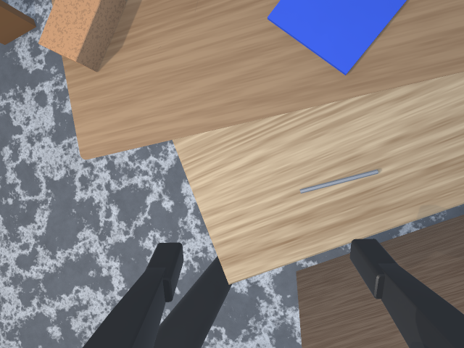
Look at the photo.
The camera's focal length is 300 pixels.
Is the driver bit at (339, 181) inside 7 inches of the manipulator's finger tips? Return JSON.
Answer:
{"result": false}
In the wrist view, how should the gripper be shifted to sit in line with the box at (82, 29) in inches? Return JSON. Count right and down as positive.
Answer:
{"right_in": -7.0, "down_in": -4.5}
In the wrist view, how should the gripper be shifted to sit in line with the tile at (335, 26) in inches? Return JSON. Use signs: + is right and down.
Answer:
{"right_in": 3.5, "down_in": -4.5}
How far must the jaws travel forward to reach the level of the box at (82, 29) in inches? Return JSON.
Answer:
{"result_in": 9.9}
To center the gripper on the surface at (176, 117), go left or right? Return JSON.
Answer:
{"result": "left"}
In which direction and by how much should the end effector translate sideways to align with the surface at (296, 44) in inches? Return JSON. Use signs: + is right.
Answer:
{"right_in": 2.0}
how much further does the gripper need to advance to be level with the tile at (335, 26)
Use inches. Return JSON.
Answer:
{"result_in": 9.4}
